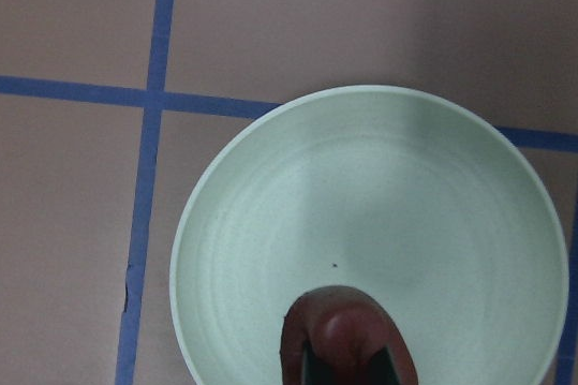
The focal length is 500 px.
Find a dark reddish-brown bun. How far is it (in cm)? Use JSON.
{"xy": [337, 328], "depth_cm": 15.1}
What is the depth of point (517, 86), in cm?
27.0
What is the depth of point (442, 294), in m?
0.269
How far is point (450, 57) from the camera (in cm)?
26.9
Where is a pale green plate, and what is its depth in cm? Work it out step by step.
Location: (389, 204)
Endpoints: (172, 256), (567, 258)
Size in the image = √((567 - 172)² + (258 - 256)²) = 395 px
Real size ≈ 19.6 cm
Depth = focal length × real size / size in the image = 500 × 19.6 / 395 = 24.8 cm
